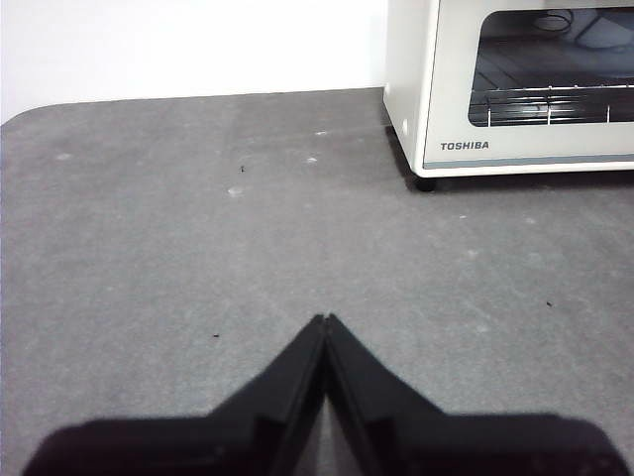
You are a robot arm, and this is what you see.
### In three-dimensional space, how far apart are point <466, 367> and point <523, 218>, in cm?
about 17.7 centimetres

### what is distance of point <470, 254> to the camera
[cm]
about 34.2 centimetres

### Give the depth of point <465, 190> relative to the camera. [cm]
about 42.3 centimetres

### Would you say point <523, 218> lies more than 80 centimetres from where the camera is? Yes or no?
no

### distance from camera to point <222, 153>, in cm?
about 51.2 centimetres

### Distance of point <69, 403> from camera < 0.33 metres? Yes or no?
yes

